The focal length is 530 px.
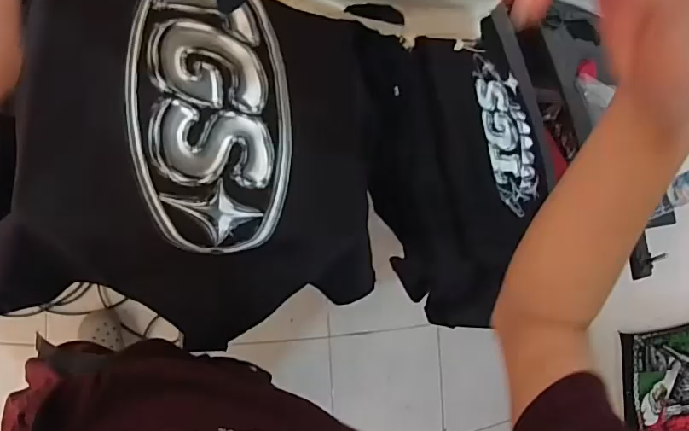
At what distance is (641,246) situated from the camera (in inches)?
41.65

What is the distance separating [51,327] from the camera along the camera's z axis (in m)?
1.154

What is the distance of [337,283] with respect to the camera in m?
0.703

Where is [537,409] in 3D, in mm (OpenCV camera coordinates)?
(135, 129, 318)

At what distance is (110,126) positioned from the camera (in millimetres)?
509

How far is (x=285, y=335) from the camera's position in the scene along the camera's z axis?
4.730 feet

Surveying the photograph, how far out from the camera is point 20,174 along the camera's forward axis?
46.9 centimetres

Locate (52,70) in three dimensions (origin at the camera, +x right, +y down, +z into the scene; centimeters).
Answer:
(-31.1, -15.6, 48.8)

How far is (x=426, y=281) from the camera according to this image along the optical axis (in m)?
0.812

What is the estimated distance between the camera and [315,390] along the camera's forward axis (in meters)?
1.441

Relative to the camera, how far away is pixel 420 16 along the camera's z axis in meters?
0.324
